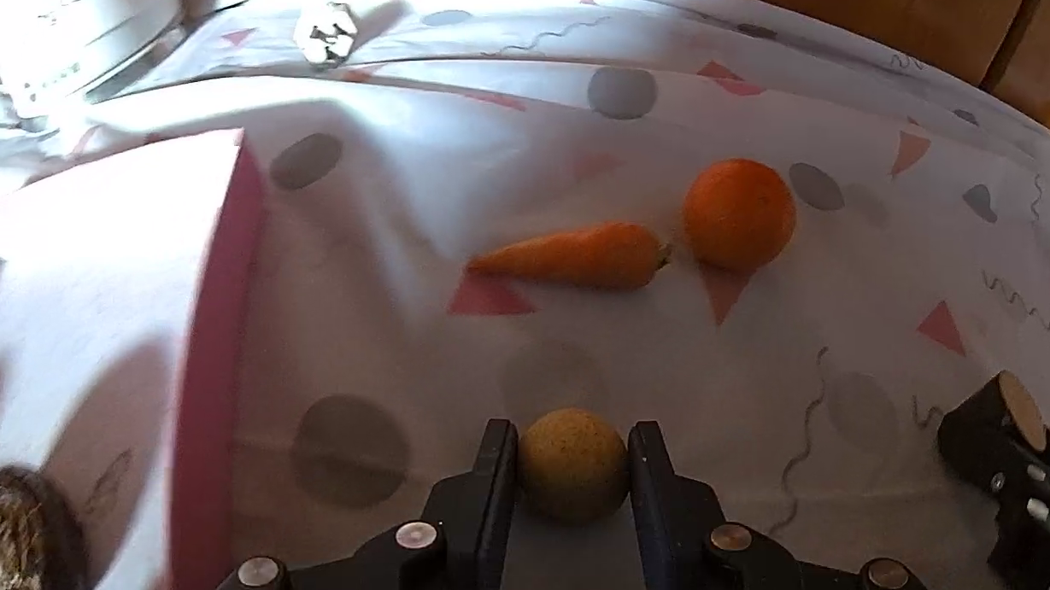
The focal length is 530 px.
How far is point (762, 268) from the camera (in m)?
0.18
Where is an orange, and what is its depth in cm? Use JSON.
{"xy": [737, 208], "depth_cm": 16.2}
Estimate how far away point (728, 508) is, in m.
0.12
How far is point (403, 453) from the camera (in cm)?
12.0
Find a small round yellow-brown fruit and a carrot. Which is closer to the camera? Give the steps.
Small round yellow-brown fruit: at (571, 455), depth ≈ 10.9 cm
Carrot: at (609, 254), depth ≈ 15.7 cm
Comparison: 10.9 < 15.7
Closer to the camera: small round yellow-brown fruit
